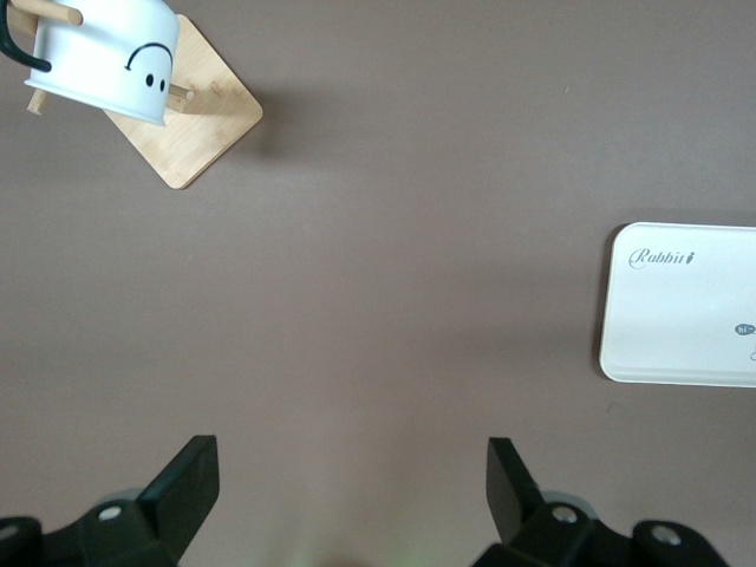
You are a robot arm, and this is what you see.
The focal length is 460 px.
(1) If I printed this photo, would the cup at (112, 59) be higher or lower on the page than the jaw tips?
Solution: higher
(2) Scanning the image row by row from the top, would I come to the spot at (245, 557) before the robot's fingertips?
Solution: no
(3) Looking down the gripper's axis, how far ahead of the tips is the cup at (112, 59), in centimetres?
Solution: 17.4 centimetres
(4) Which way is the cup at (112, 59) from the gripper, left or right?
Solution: left
